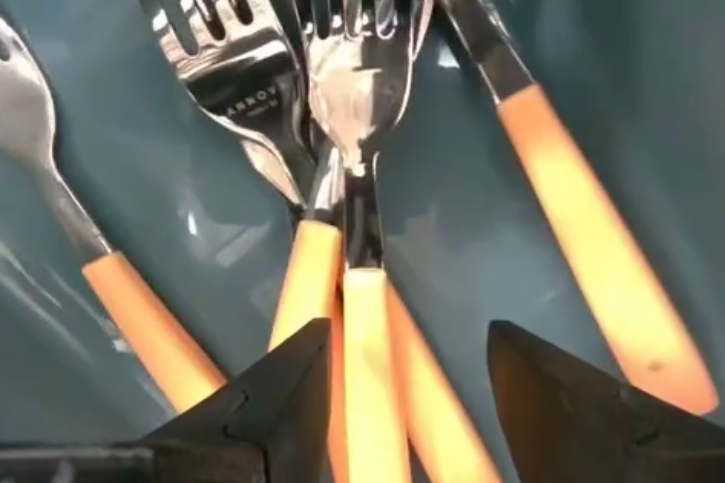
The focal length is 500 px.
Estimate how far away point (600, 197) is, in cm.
11.4
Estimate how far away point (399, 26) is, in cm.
10.5
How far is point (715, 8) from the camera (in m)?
0.109
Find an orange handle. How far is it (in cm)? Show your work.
Location: (653, 347)
Opposite edges: (573, 273), (634, 240)
Apparent size = √((634 - 573)² + (273 - 240)²) = 69 px
Actual size ≈ 1.5 cm
Depth = focal length · actual size / apparent size = 500 · 1.5 / 69 = 10.9 cm
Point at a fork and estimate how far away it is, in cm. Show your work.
Location: (230, 55)
Opposite edges: (194, 101), (294, 53)
Apparent size = √((294 - 194)² + (101 - 53)²) = 111 px
Actual size ≈ 2.5 cm
Depth = focal length · actual size / apparent size = 500 · 2.5 / 111 = 11.3 cm
